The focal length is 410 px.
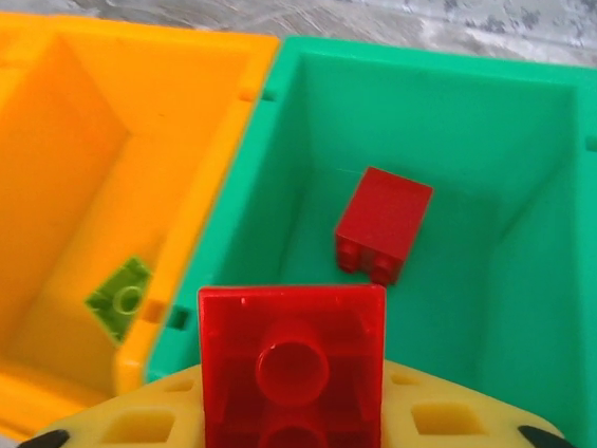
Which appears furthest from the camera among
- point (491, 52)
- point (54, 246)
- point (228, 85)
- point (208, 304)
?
point (491, 52)

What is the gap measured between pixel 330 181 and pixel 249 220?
3.49 inches

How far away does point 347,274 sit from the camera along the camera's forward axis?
19.9cm

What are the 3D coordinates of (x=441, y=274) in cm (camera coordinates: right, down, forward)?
(6.7, 2.4, 19.6)

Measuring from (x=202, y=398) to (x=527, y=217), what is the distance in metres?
0.14

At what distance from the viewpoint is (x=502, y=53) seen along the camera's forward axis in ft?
0.86

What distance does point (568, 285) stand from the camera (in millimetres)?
121

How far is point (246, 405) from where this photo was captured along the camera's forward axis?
67mm

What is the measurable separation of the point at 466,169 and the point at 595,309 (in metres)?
0.09

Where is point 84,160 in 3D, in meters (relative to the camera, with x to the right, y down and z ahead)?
(-0.119, -0.035, 0.224)

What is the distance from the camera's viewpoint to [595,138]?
0.14 meters

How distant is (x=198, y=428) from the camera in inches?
2.48

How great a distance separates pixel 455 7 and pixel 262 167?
9.14 inches

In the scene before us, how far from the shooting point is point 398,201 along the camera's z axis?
18.1cm

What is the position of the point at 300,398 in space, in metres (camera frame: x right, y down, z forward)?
(0.000, 0.027, 0.063)

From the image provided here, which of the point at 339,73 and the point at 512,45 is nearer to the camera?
the point at 339,73

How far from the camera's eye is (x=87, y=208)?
233 mm

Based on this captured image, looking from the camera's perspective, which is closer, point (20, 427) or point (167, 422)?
point (167, 422)

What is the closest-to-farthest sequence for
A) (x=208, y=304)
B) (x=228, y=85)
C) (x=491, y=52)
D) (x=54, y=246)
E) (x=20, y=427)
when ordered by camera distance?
(x=208, y=304), (x=20, y=427), (x=228, y=85), (x=54, y=246), (x=491, y=52)

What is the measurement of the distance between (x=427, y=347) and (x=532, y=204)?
0.241 ft

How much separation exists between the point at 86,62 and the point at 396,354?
8.16 inches

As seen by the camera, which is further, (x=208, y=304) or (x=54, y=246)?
(x=54, y=246)

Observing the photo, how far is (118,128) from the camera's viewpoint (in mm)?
244
